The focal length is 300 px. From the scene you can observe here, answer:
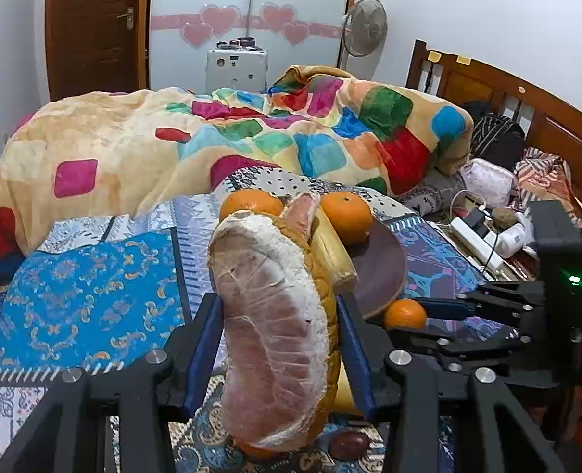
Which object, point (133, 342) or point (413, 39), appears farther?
point (413, 39)

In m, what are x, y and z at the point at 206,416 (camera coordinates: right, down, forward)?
(-0.056, 0.122, 0.167)

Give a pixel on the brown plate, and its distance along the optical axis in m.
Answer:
(385, 272), 0.281 m

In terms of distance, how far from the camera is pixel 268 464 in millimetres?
145

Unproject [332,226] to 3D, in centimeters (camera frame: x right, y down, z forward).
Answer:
(4.1, -1.0, 29.5)

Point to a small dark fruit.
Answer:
(348,445)

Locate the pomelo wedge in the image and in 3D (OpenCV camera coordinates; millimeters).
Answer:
(279,334), at (-4, 36, 104)

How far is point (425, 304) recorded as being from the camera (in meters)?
0.230

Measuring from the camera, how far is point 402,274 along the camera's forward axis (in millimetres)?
265

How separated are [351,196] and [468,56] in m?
1.472

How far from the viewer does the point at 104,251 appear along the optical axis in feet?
0.899

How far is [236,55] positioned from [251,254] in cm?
172.2

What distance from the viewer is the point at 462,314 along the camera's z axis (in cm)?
20.9

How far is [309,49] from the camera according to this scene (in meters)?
1.897

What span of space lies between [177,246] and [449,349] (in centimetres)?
27.2

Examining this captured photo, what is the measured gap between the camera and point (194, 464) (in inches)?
5.42

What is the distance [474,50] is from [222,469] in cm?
173.1

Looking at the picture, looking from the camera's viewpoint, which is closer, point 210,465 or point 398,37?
point 210,465

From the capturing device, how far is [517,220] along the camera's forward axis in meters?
0.698

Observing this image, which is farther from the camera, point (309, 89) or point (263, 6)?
point (263, 6)
